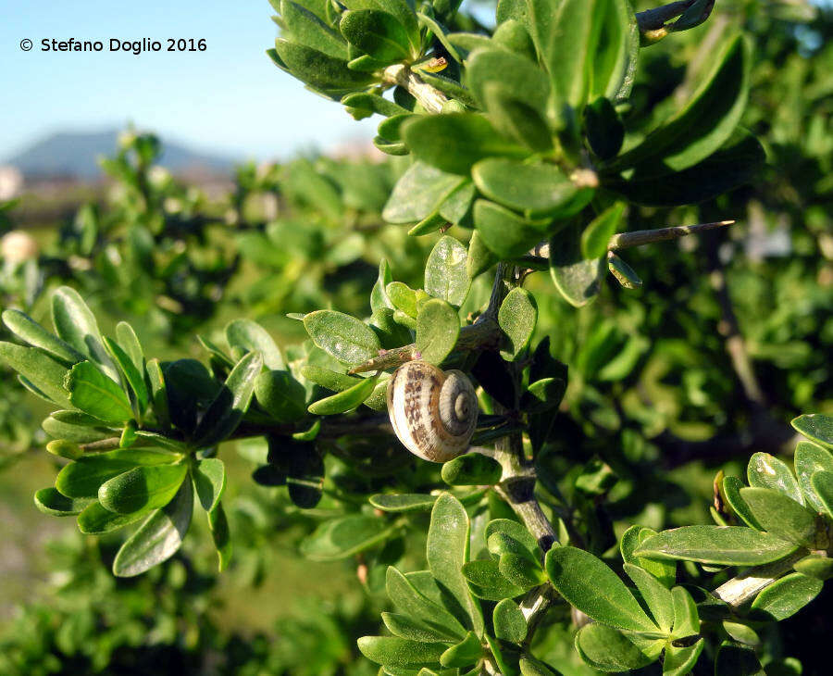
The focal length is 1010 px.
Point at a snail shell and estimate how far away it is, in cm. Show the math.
Location: (432, 410)
Opposite edges: (406, 363), (456, 456)
Span in the image = sqrt((456 - 406)**2 + (456 - 363)**2) = 106 px
Real span ~ 1.4 cm
Depth = focal length * real span / span in the image = 1010 * 1.4 / 106 = 13.3 cm
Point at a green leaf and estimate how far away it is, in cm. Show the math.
Location: (715, 544)
Opposite edges: (641, 544), (795, 548)
Span in the image = sqrt((795 - 641)**2 + (548 - 544)**2) = 154 px
Real span ~ 2.0 cm
Depth = focal length * real span / span in the image = 1010 * 2.0 / 154 = 13.1 cm
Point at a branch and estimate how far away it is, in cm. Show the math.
Location: (627, 241)
Opposite edges: (517, 261), (734, 222)
Span in the image = sqrt((734 - 517)**2 + (261 - 222)**2) = 220 px
Real span ~ 2.9 cm
Depth = focal length * real span / span in the image = 1010 * 2.9 / 220 = 13.3 cm
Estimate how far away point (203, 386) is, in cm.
16.7
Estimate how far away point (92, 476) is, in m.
0.153
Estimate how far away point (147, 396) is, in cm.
16.0
